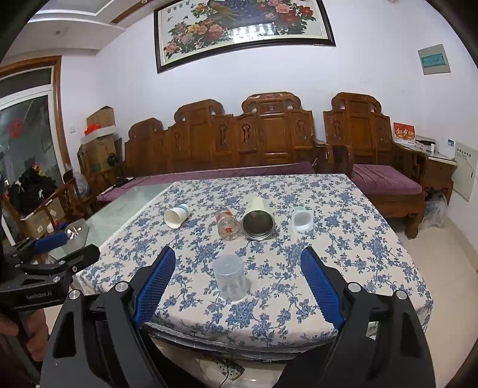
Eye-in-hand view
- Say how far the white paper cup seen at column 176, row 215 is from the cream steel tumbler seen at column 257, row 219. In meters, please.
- 0.272 m
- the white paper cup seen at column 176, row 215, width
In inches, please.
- 2.5 in
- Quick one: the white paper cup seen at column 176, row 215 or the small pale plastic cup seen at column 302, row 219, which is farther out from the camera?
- the white paper cup
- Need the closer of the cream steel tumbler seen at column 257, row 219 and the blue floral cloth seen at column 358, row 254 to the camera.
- the blue floral cloth
